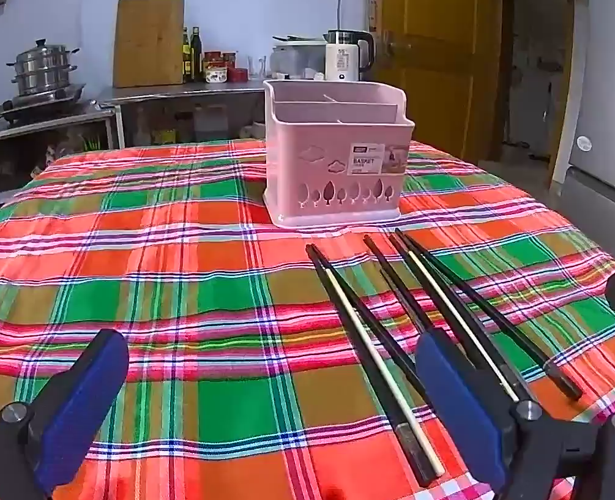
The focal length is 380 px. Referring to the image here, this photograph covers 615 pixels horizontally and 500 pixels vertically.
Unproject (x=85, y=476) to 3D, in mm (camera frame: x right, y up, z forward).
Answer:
(-109, -119, 142)

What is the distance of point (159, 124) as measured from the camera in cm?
153.1

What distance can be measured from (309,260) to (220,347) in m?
0.126

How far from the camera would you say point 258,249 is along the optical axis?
34.5 centimetres

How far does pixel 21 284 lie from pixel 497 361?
0.389 m

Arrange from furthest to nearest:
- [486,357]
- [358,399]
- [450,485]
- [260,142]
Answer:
[260,142] > [486,357] > [358,399] > [450,485]

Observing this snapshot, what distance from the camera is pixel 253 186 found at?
458 mm

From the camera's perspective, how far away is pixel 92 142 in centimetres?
119.5

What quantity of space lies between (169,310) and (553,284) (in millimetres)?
348

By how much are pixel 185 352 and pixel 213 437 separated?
0.068 m

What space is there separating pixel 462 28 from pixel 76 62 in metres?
1.961

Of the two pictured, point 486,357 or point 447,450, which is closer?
point 447,450

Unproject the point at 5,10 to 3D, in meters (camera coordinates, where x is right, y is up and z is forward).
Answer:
(-1.366, 1.089, 1.028)

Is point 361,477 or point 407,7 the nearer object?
point 361,477

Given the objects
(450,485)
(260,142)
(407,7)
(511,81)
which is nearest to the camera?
(450,485)

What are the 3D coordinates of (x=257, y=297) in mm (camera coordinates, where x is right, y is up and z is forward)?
(-38, -37, 285)

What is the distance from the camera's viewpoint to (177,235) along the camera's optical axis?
35.2 centimetres

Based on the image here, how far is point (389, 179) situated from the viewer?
1.293ft

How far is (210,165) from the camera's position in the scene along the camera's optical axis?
51.4cm

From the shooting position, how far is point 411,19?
59.18 inches

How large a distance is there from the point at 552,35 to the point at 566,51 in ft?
2.719

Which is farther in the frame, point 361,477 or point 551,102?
point 551,102

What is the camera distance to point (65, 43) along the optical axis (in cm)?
126.7
